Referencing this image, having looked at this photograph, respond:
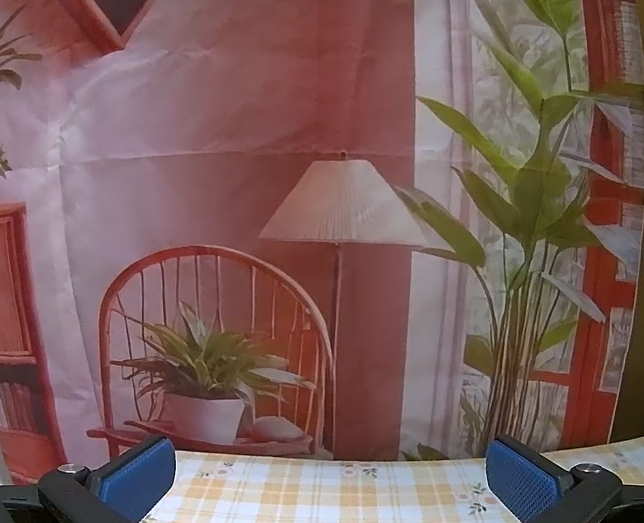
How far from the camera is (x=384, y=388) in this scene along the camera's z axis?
0.701 m

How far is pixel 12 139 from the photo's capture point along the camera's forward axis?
2.192ft

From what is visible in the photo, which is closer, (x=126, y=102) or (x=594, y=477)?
(x=594, y=477)

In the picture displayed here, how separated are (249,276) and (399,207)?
231 millimetres

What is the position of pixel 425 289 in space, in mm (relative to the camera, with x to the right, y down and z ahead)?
(146, 39, 668)

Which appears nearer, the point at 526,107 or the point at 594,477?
the point at 594,477

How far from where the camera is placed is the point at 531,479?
102 millimetres

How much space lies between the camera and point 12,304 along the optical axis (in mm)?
718

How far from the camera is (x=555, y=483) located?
0.090 meters

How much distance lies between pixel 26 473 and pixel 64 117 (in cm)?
70.4

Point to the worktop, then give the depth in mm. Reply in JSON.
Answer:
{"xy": [274, 509], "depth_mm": 528}

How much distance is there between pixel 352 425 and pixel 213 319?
26.9 centimetres

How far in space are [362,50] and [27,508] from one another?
0.651 meters

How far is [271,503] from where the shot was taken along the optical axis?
1.781ft

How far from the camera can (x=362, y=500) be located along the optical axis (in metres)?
0.549

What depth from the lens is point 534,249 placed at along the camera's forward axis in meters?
0.641

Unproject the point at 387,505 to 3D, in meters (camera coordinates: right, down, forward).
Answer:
(0.081, 0.297, 0.534)
